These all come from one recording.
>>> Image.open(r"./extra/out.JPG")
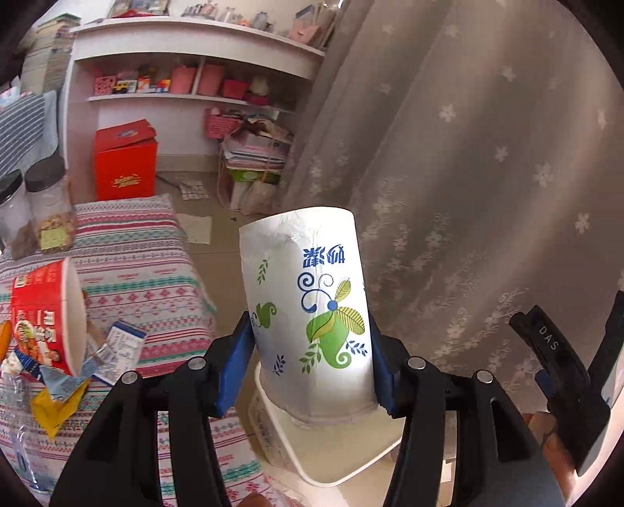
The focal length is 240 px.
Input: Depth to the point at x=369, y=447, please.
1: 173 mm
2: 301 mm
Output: 2: 301 mm
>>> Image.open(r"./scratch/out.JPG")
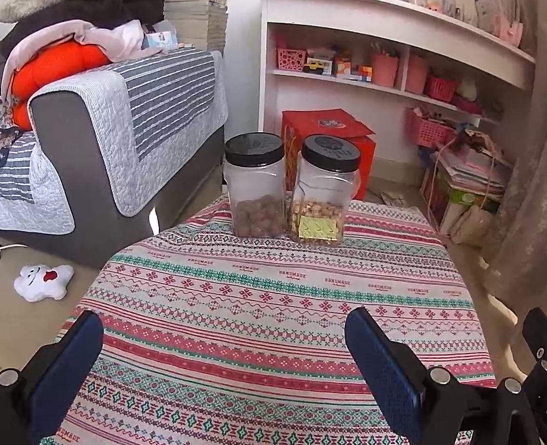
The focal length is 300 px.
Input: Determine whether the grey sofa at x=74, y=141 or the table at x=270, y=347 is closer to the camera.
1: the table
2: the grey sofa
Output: 1: the table
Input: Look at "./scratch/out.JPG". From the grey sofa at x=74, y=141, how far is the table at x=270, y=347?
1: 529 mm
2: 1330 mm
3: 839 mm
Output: 1: 529 mm
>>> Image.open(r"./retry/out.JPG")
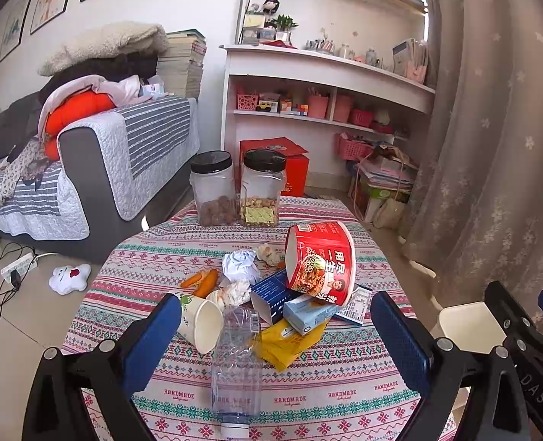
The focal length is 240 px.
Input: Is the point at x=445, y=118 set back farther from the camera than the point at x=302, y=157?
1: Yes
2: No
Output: 2: No
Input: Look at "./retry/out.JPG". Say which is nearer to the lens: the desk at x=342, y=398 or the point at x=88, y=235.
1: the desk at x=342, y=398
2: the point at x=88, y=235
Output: 1: the desk at x=342, y=398
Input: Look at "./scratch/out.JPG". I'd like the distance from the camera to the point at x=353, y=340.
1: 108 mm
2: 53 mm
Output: 1: 108 mm
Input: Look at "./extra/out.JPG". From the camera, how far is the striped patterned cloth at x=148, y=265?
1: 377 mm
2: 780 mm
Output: 1: 377 mm
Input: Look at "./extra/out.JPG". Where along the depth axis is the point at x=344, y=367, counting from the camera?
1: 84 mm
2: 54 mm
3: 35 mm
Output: 1: 84 mm
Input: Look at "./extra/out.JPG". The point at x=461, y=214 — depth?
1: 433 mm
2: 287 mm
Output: 1: 433 mm
